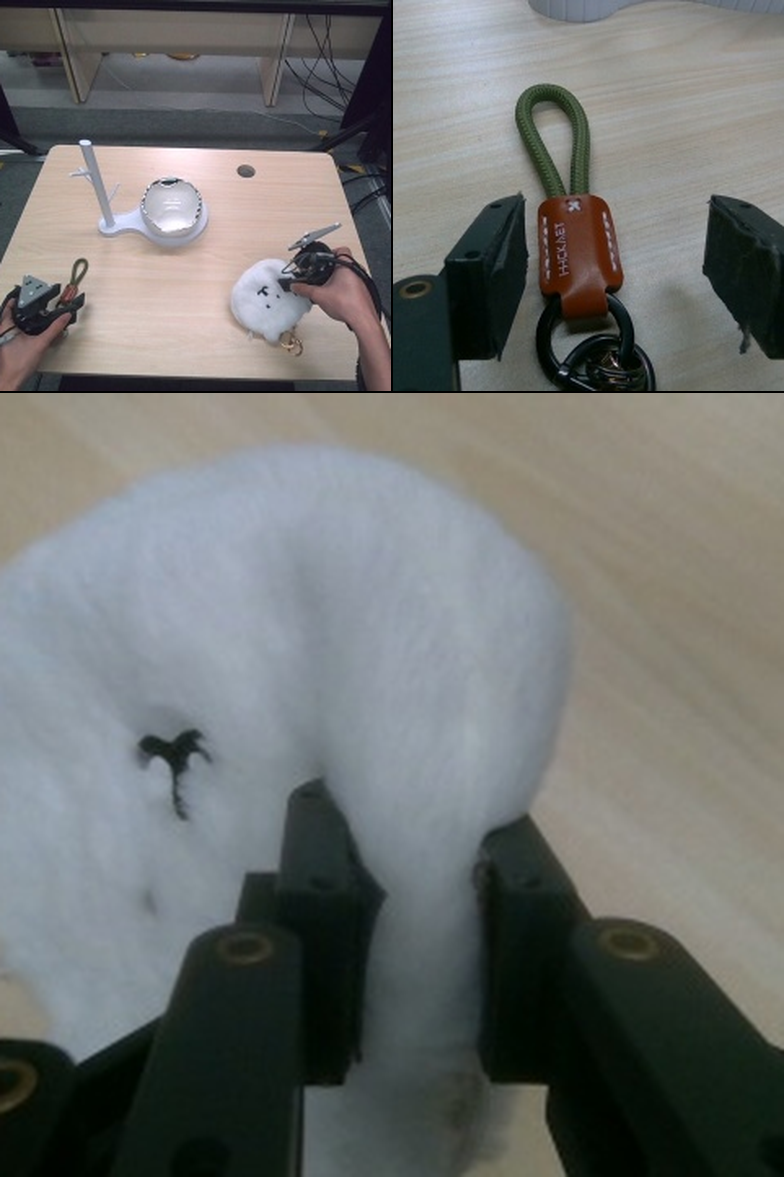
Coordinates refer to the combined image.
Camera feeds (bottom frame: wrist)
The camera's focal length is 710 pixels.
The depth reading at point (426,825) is 0.086 m.
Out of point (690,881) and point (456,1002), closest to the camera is point (456,1002).
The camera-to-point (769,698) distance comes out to 0.187 m.
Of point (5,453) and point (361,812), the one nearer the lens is point (361,812).
